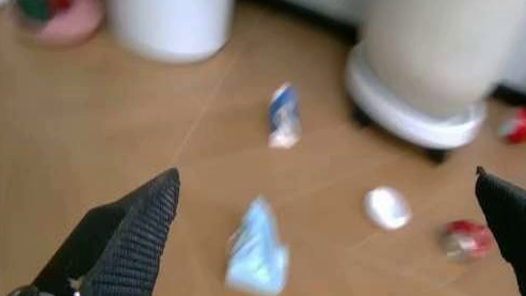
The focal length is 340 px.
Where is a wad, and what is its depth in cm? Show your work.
Position in the image: (258, 250)
Endpoints: (232, 240), (288, 251)
Span in pixels = sqrt((288 - 232)^2 + (251 - 240)^2) = 57 px
Actual span: about 10.8 cm
Depth = focal length * actual span / span in pixels = 340 * 10.8 / 57 = 64.4 cm
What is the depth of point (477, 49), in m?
0.766
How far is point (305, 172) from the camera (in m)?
0.815
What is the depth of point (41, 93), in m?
0.761
